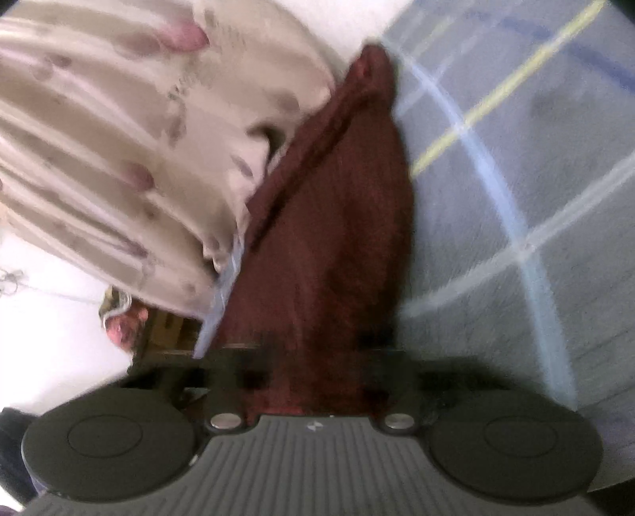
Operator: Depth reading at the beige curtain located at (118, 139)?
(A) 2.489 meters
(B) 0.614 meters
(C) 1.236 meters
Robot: (B)
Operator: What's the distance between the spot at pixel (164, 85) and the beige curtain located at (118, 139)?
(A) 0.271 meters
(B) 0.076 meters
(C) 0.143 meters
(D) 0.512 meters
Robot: (A)
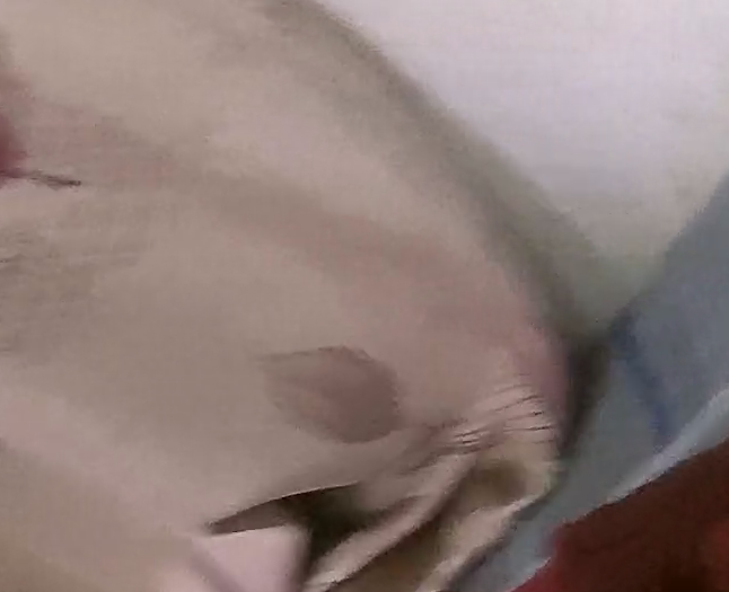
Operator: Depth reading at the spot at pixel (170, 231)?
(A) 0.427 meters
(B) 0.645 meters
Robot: (A)
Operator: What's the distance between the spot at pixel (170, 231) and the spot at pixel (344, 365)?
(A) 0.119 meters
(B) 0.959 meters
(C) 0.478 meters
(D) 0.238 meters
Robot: (A)
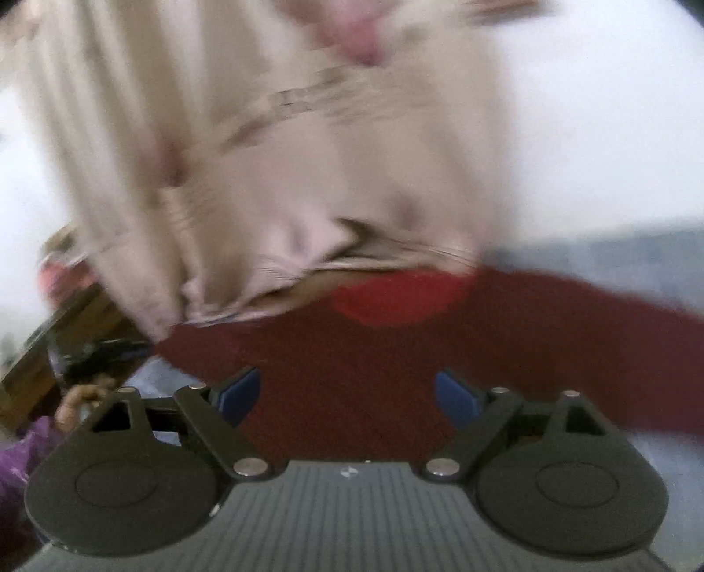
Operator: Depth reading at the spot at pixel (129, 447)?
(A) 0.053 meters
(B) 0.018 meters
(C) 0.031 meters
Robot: (A)
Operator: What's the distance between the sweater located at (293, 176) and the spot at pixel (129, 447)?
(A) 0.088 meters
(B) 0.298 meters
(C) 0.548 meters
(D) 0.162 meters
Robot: (C)
